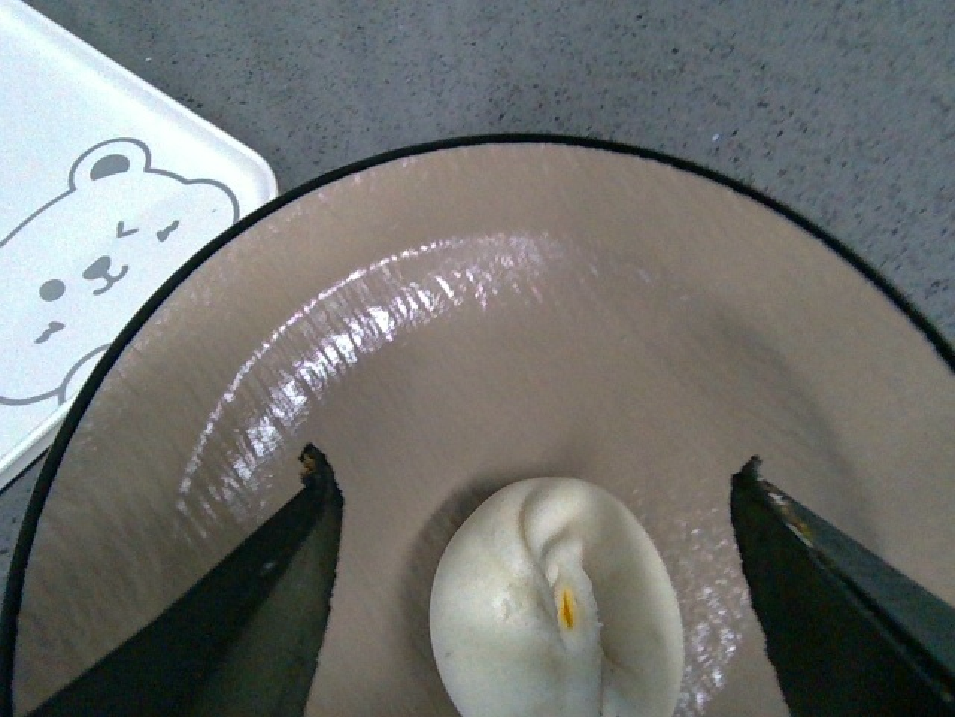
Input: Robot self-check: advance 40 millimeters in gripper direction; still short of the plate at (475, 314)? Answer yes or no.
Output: yes
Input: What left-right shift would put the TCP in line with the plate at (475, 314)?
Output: left: 9 millimeters
